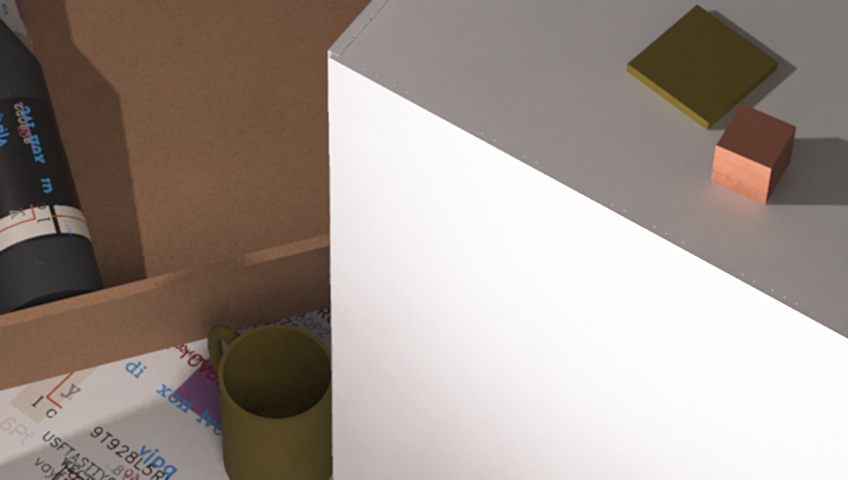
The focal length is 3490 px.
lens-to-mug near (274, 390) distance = 8 ft
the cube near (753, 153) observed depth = 6 ft
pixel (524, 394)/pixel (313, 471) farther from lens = pixel (313, 471)
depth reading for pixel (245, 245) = 8 ft
